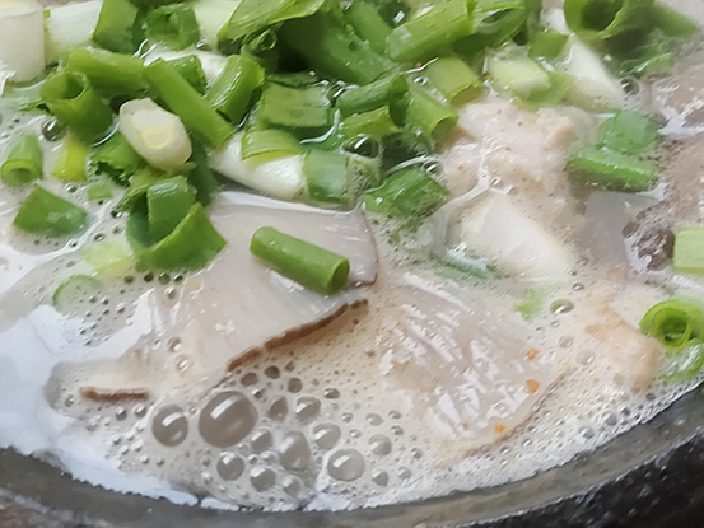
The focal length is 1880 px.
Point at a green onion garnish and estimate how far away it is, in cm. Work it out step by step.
Location: (301, 260)
Opposite edges: (251, 237), (348, 280)
Apparent span = √((348 - 251)² + (280 - 237)²) = 106 px
Actual span ≈ 1.3 cm
Distance from the camera = focal length × actual span / apparent span = 1880 × 1.3 / 106 = 23.1 cm
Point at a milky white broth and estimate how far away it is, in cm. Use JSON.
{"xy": [419, 316], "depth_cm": 23.9}
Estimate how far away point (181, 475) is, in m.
0.23
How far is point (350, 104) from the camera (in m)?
0.25
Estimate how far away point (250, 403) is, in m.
0.23
